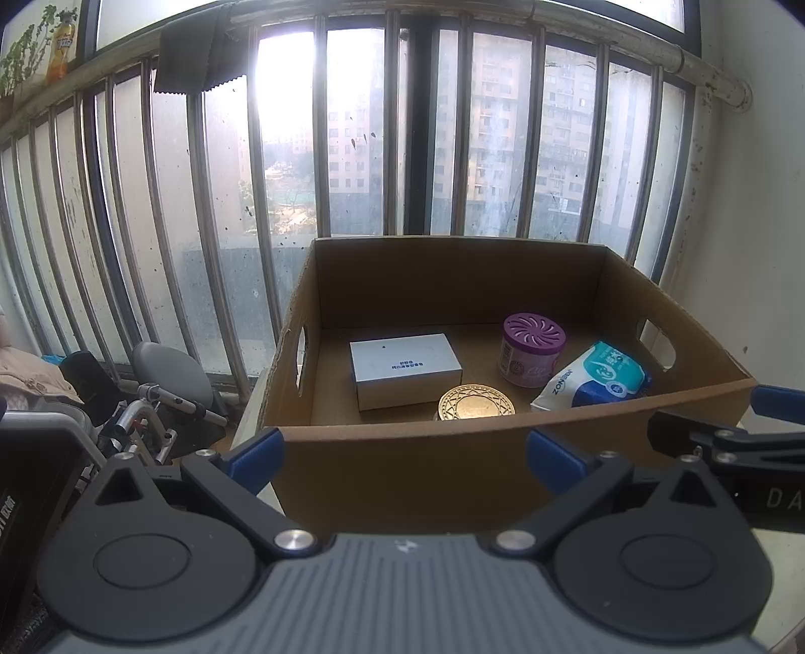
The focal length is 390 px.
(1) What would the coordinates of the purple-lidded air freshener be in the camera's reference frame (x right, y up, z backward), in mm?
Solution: (119, -5, -338)
